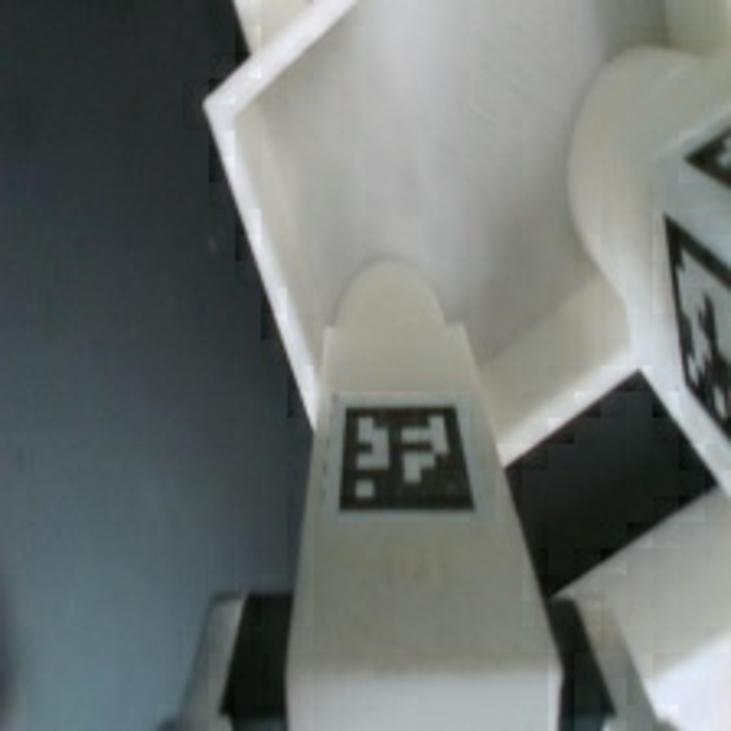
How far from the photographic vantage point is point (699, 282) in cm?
8.0

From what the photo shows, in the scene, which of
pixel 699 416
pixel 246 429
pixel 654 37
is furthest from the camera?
pixel 246 429

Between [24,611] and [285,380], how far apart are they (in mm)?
96

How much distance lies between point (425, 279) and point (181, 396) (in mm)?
72

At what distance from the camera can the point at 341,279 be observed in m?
0.139

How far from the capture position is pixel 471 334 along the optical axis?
0.467 ft

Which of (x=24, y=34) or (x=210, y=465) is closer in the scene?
(x=24, y=34)

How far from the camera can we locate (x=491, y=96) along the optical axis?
12.9 centimetres

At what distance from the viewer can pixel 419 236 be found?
5.37 inches

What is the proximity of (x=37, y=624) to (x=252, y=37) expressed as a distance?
0.420 ft

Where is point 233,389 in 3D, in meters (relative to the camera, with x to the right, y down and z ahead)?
(-0.039, 0.005, 0.147)

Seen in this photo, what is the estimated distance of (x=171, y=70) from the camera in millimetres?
129

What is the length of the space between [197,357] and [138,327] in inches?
0.64

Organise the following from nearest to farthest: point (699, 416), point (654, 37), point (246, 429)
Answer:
point (699, 416) < point (654, 37) < point (246, 429)

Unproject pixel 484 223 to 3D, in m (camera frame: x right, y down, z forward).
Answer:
(0.030, -0.020, 0.136)

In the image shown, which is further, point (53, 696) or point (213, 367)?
point (53, 696)

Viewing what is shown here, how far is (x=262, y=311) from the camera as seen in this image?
14.2 cm

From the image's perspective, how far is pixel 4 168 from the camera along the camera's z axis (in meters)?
0.133

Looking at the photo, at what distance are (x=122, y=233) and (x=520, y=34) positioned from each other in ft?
0.348

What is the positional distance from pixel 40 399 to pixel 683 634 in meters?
0.177

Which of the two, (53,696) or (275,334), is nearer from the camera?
(275,334)

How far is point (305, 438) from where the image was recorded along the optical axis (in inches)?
5.93

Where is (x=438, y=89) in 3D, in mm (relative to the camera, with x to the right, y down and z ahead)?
(17, -38, 128)
